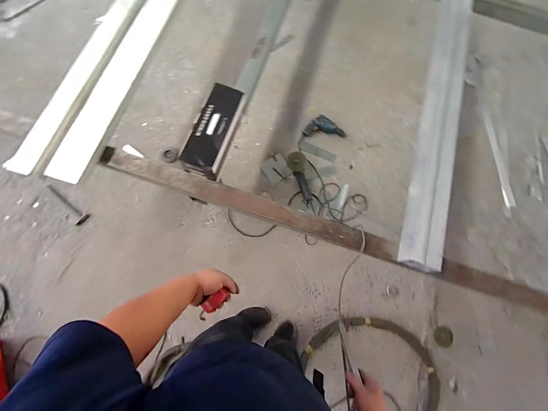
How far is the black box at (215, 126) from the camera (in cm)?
105.5
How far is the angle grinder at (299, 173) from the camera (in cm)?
150.2
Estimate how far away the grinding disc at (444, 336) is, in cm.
139.4
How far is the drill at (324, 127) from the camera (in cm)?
163.3
